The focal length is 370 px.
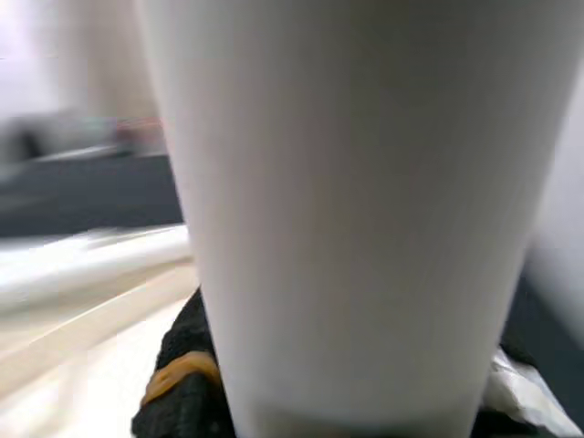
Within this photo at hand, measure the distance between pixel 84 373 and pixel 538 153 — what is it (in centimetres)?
29.5

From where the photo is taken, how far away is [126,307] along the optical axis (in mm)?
277

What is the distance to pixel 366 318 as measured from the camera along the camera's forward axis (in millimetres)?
49

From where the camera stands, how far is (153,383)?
65 millimetres

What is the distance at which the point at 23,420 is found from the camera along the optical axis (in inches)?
8.94

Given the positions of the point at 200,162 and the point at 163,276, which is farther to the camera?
the point at 163,276

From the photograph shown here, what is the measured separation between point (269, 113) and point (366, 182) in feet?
0.044

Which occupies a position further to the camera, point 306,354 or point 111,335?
point 111,335

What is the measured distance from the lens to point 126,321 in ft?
0.912

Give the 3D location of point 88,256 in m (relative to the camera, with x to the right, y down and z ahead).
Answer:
(-0.178, 0.033, 0.308)

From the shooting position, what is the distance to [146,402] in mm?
63

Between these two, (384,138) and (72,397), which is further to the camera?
(72,397)

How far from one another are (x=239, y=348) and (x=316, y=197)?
3.1cm

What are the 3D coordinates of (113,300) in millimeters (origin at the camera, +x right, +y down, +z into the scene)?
(-139, 63, 274)

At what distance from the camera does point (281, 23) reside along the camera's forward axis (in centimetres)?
3.6

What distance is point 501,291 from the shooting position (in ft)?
0.174

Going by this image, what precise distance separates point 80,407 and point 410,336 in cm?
26.1

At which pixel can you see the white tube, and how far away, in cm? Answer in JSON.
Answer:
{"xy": [357, 209], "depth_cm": 4.3}
